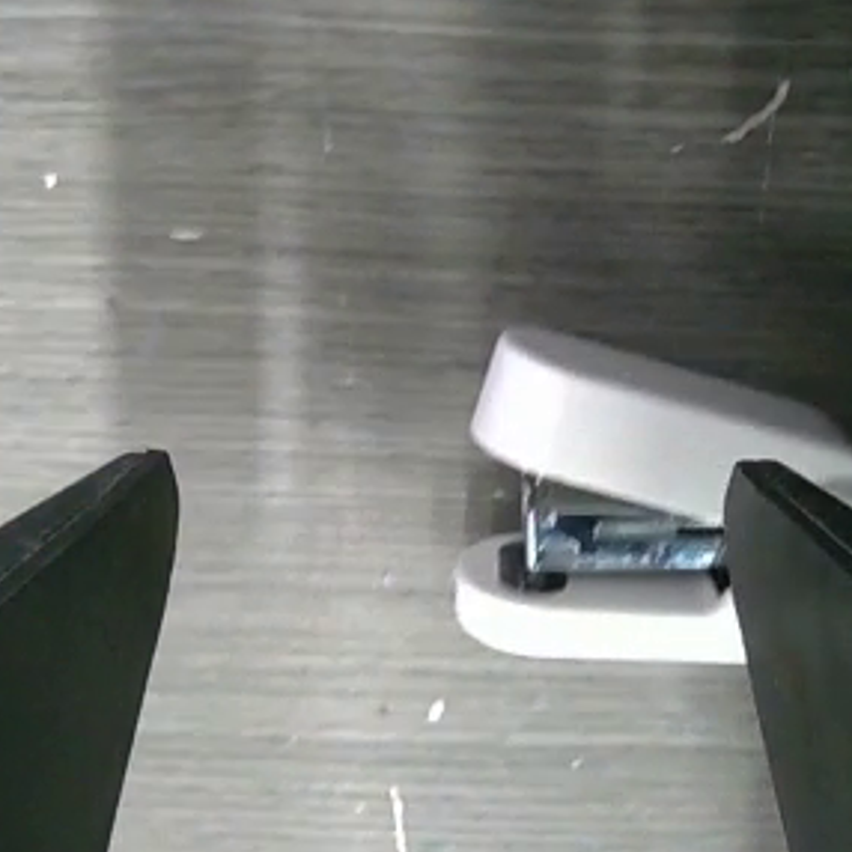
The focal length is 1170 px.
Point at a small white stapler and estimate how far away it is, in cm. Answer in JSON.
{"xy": [621, 442], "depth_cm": 16.3}
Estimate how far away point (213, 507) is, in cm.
19.1
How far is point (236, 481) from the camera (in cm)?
19.0
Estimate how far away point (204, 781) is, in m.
0.206
